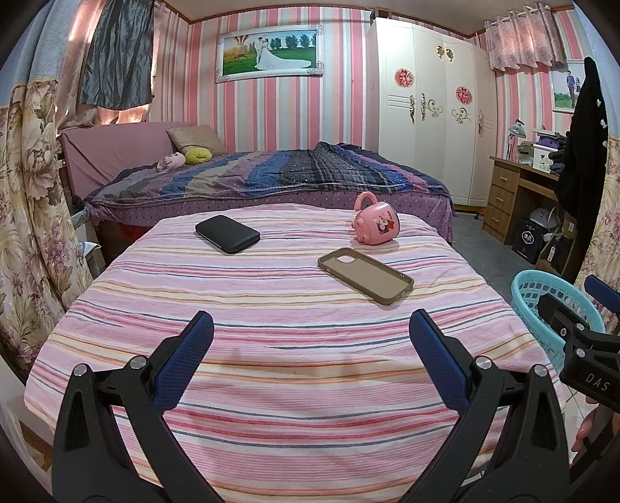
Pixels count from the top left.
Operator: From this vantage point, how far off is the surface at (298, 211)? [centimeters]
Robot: 56.9
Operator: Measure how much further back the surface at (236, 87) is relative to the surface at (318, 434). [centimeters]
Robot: 224.2
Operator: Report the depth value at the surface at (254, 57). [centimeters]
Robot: 219.8
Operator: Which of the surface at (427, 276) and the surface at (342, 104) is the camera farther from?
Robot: surface at (342, 104)
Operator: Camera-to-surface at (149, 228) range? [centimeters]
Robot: 105.3
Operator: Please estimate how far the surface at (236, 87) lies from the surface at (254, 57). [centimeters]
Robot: 45.9
